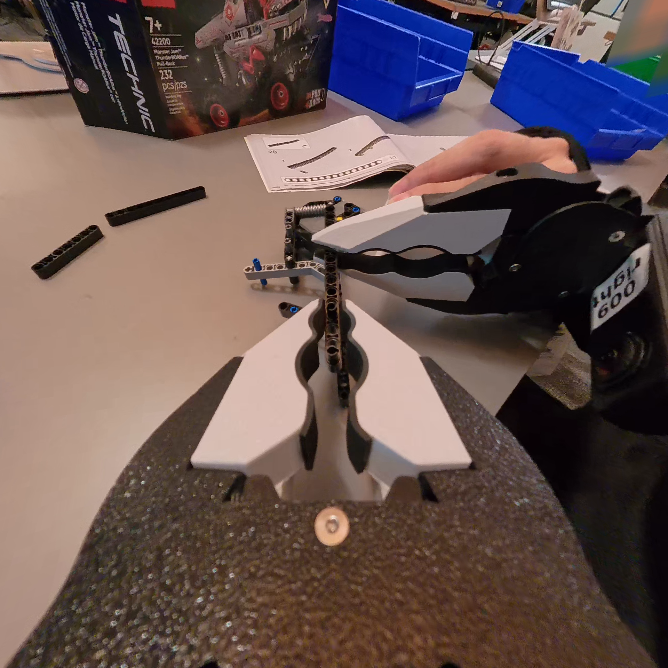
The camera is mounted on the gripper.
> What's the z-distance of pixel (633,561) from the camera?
Approximately 6.0 inches.
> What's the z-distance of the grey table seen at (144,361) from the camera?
Approximately 6.8 inches.
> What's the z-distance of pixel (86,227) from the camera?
Approximately 8.9 inches.
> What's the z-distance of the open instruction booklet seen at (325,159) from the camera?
Approximately 13.7 inches.
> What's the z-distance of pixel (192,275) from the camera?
Approximately 8.5 inches.
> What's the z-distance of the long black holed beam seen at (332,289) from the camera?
Approximately 6.0 inches.
